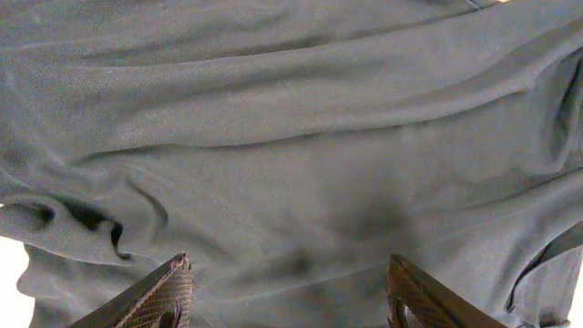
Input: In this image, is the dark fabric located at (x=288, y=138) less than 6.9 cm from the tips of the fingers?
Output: No.
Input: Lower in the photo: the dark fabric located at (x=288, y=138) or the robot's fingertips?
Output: The robot's fingertips.
